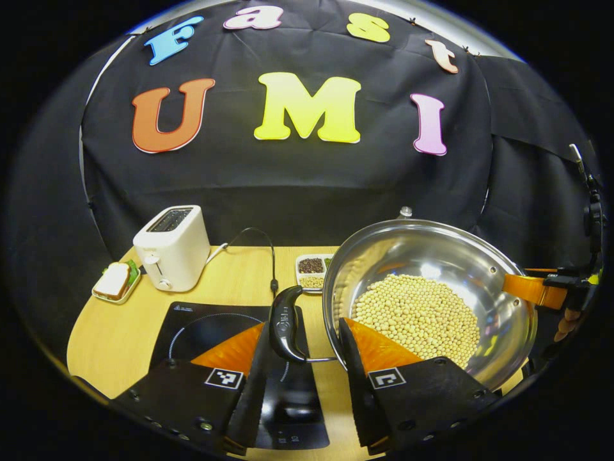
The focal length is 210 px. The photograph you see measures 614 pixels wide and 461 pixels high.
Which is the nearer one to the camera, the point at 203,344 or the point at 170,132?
the point at 203,344

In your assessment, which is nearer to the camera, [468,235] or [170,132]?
[468,235]

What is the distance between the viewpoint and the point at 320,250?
59.5 cm

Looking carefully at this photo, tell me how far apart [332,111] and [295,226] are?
453 mm

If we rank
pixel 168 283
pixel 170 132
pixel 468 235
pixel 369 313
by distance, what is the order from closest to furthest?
pixel 369 313, pixel 468 235, pixel 168 283, pixel 170 132

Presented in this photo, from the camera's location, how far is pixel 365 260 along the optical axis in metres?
0.215

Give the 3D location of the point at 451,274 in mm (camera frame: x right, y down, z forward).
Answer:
(190, 65, 213)

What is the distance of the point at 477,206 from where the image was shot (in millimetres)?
646

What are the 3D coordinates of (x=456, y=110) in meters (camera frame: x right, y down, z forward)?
(0.601, -0.561, 0.517)

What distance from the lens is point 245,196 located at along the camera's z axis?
617mm

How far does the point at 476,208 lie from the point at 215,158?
102.0 cm

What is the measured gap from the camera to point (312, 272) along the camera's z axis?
0.475 m

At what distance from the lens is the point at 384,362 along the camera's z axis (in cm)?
7.8

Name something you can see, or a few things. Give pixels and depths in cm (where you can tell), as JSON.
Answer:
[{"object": "black induction cooktop", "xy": [211, 333], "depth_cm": 26.5}, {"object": "counter", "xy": [109, 339]}, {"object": "white toaster", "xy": [173, 246], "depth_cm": 33.2}, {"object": "sandwich tray", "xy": [114, 282]}]

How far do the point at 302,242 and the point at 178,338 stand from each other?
1.786ft

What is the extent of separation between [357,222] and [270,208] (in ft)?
1.027

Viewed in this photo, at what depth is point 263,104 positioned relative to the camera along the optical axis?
0.499 m

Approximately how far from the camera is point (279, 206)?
0.651 m
